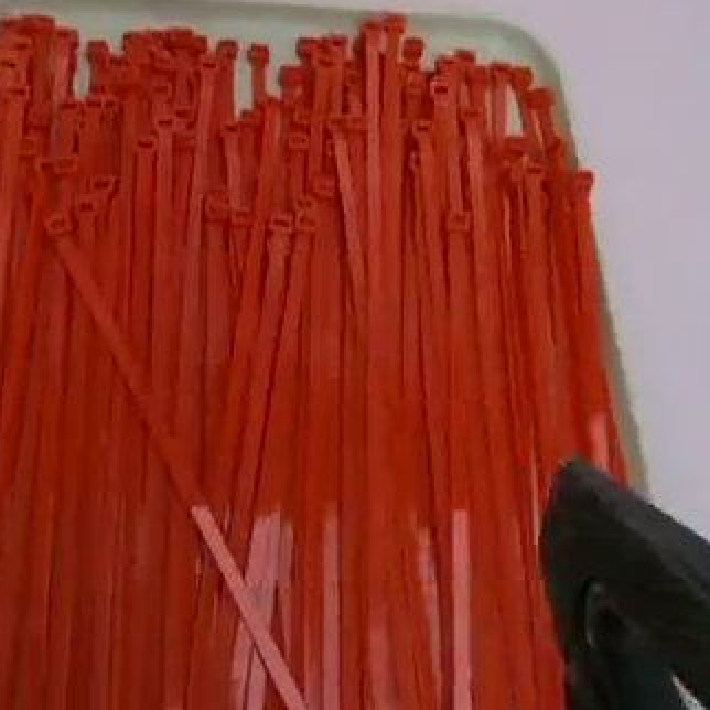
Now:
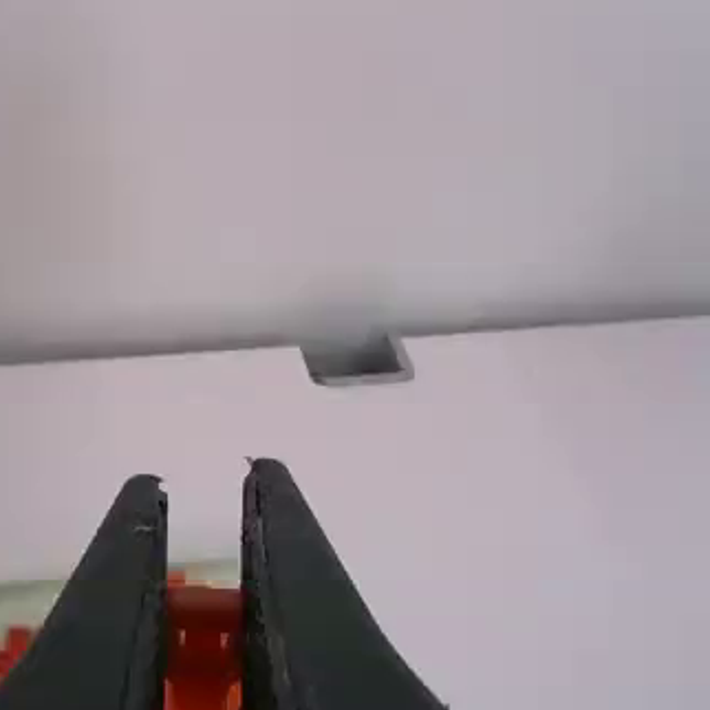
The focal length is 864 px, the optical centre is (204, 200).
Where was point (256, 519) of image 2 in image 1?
on the gripper
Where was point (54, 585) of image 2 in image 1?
[272, 14]
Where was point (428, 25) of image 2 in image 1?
out of view
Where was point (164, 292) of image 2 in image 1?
out of view
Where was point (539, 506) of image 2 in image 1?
out of view
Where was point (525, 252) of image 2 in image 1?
out of view
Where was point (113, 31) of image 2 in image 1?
out of view
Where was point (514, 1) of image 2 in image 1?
out of view
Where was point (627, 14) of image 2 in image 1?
out of view
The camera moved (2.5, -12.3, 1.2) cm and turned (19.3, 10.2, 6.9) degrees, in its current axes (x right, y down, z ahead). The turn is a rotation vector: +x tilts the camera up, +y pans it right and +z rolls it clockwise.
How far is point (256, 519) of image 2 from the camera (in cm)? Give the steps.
In image 1: it moves with the camera, so can't triangulate
Depth by eye ≈ 7.8 cm
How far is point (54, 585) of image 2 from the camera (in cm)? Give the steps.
In image 1: (272, 14)
Lens distortion: small
Corrected for the turn = (272, 14) rotated by (-19.3, -10.2, -6.9) degrees = (112, 311)
Shift in y = 311 − 585 = -274 px
Pixels from centre = 311 − 200 = 111 px
Depth = (focal length × move down − pixels from centre × move ahead) / shift = (864 × (-12.3) − 111 × 1.2) / (-274) = (-10627.2 − 133.2) / (-274) = -10760.4 / (-274) = 39.3 cm
